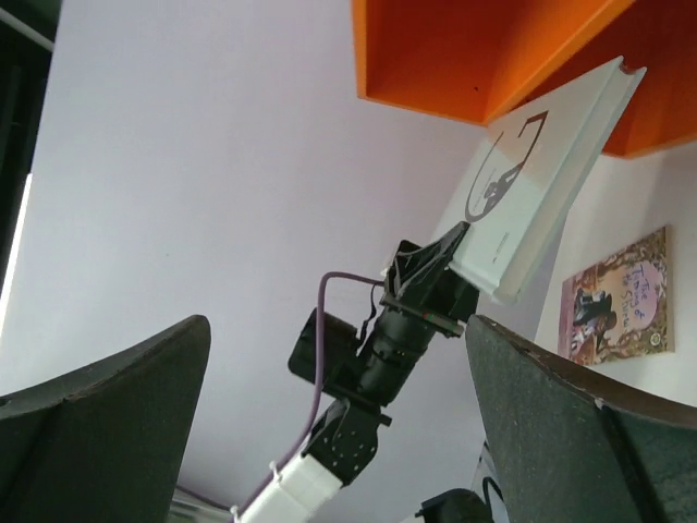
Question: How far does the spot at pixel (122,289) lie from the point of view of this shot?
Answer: 78.2 cm

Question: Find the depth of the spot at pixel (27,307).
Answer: 79.2 cm

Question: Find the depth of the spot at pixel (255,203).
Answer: 76.1 cm

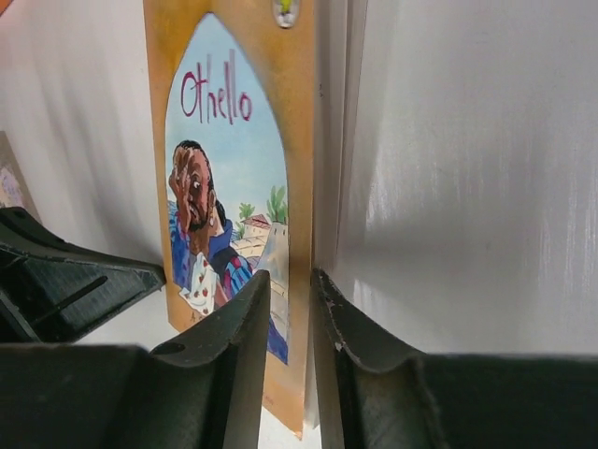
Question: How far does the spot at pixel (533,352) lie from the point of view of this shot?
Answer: 11.3 cm

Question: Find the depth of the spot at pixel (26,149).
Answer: 36.4 cm

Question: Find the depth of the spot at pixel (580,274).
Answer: 10.0 cm

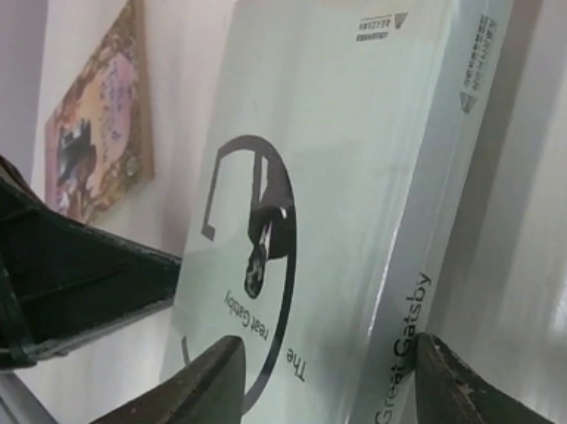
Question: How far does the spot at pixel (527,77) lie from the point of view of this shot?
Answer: 15.4 cm

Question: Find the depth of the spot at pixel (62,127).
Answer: 50.2 cm

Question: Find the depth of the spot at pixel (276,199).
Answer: 19.1 cm

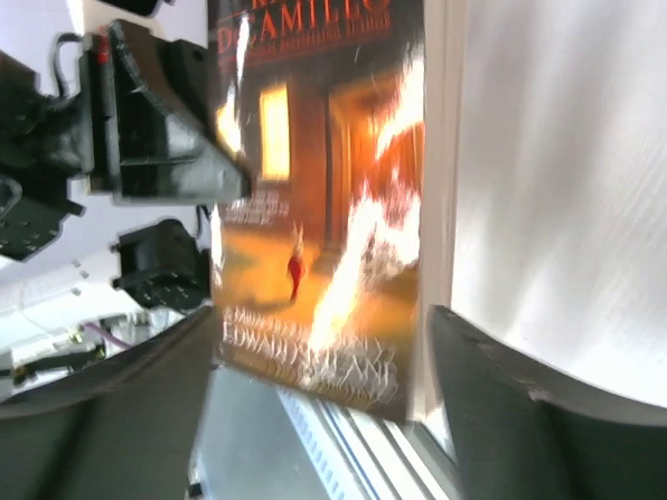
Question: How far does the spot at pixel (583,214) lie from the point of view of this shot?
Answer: 20.1 cm

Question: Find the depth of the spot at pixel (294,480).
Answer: 45.7 cm

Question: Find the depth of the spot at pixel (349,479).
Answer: 36.9 cm

